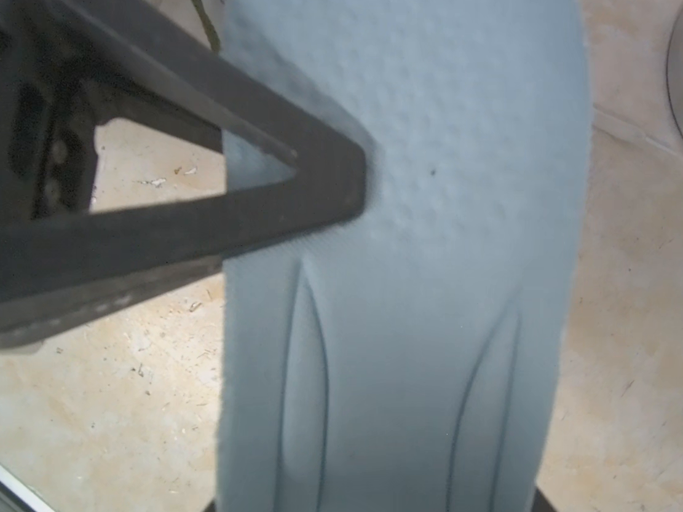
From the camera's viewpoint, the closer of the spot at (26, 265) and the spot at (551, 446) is the spot at (26, 265).
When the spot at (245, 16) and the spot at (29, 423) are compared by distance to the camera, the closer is the spot at (245, 16).
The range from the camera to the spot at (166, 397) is twenty-seven centimetres.
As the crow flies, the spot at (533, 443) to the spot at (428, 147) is six centimetres.
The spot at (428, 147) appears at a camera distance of eight centimetres.
